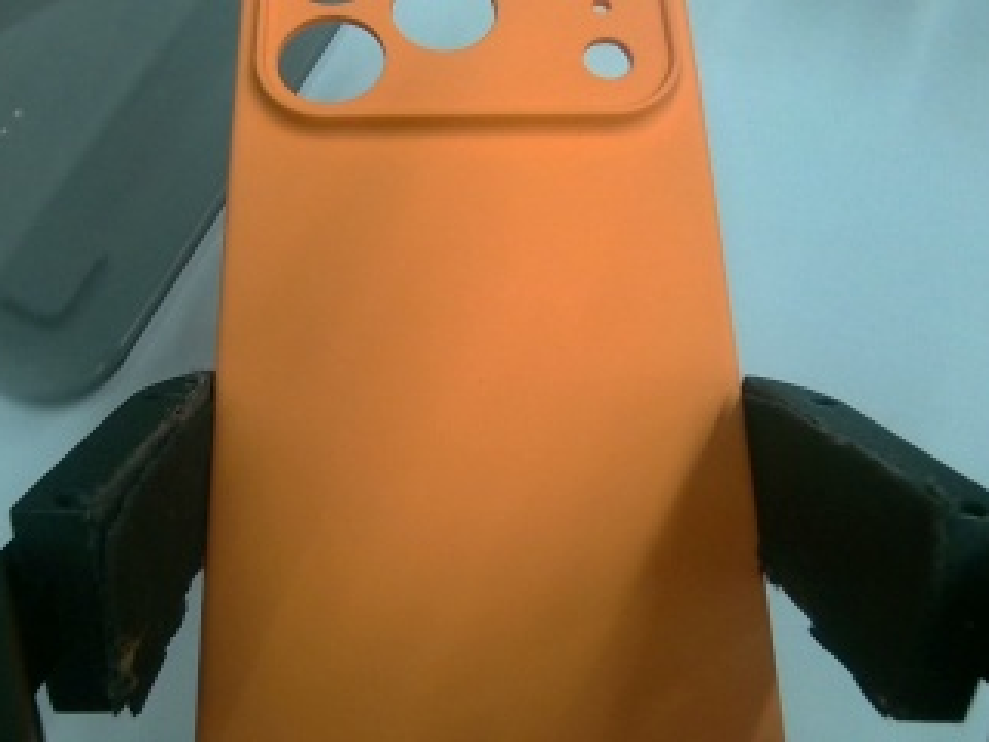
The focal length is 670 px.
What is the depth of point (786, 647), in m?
0.155
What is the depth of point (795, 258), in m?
0.185
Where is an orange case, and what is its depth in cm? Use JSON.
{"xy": [486, 582], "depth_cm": 8.1}
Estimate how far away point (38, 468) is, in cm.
15.8
